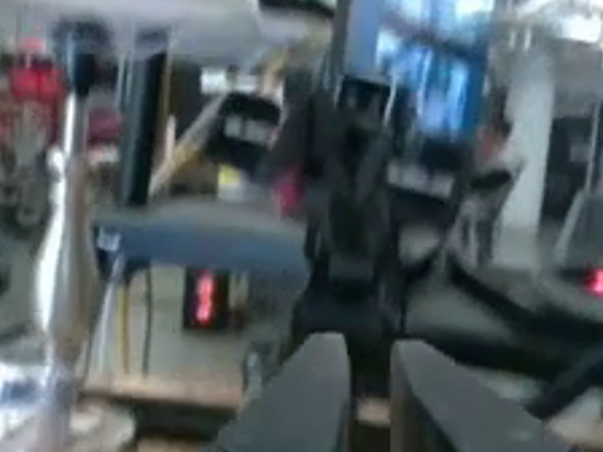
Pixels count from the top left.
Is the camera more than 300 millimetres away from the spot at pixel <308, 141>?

Yes.

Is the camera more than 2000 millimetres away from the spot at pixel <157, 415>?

No.

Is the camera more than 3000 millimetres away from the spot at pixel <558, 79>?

Yes.

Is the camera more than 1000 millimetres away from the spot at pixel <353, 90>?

No.

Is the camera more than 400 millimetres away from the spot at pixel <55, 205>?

Yes.

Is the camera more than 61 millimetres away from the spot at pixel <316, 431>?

Yes.

